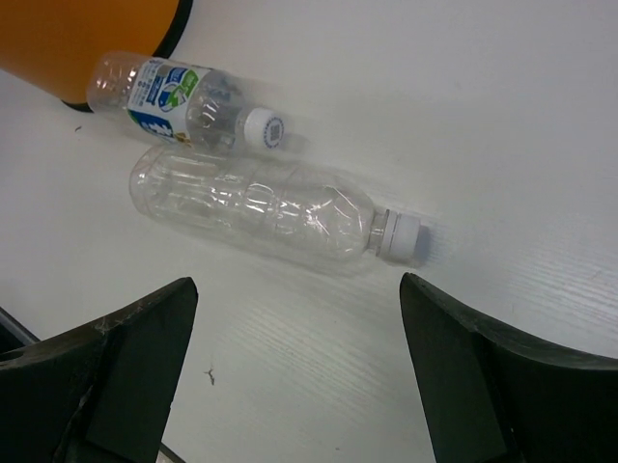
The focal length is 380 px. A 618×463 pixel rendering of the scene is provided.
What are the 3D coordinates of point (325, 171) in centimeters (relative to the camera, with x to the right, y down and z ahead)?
(1.2, -4.9, 29.8)

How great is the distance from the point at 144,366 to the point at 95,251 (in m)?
0.34

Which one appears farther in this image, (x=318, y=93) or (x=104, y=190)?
(x=104, y=190)

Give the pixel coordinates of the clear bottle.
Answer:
(256, 208)

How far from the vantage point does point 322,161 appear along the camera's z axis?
0.987ft

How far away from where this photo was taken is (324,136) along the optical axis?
30.4 cm

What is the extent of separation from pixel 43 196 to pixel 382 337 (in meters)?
0.42

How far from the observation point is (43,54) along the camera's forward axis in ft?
1.11

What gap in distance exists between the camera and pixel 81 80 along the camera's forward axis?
1.237ft

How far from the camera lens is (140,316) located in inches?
3.99

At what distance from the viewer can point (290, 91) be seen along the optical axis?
32.4 cm

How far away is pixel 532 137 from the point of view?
0.24 metres

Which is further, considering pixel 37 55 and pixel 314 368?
pixel 37 55

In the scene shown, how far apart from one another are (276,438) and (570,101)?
30.3 cm

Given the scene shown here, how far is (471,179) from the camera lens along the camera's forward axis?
254 mm

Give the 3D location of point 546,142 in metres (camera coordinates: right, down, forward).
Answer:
(0.149, -0.058, 0.240)

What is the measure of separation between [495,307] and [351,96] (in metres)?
0.19

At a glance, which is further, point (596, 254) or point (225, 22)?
point (225, 22)

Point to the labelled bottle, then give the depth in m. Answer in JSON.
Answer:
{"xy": [160, 95], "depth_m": 0.298}
